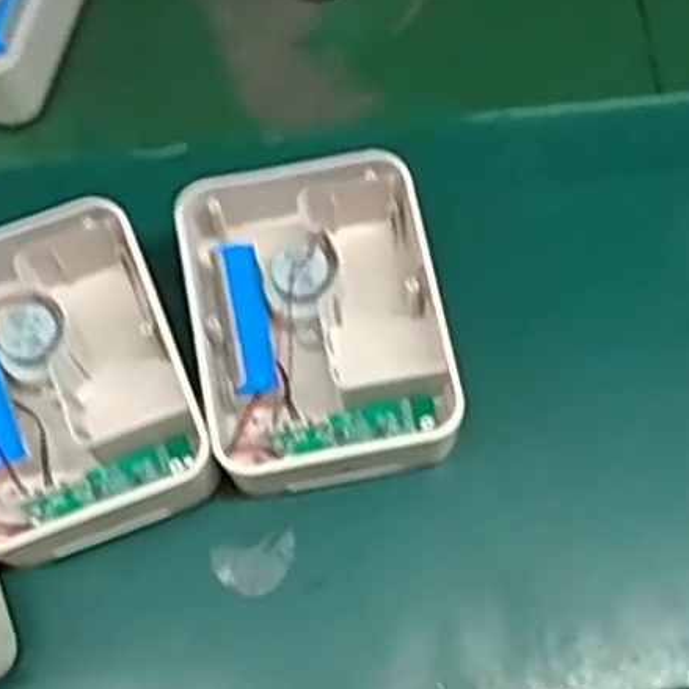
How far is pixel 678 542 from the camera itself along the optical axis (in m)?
0.42

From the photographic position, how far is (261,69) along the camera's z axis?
1.744 feet

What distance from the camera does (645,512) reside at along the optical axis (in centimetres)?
42.7

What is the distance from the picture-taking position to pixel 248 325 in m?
0.43

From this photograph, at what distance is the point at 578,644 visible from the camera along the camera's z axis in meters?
0.40

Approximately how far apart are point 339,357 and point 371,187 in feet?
0.24

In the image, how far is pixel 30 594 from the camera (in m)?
0.42

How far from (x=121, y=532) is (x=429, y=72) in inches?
10.66

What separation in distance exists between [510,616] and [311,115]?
25.3 centimetres

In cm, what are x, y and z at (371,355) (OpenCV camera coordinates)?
(1.2, 0.5, 44.8)

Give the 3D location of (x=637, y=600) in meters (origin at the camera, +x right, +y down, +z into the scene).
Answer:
(0.119, 0.103, 0.410)

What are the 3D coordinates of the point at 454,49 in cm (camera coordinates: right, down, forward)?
(5.6, -14.7, 53.4)

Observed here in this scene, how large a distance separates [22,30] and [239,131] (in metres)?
0.11

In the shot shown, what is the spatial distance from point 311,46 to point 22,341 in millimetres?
218

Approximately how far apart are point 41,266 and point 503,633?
0.794ft

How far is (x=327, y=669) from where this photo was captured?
411mm

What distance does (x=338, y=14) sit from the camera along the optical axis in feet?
1.79

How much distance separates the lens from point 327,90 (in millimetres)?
522
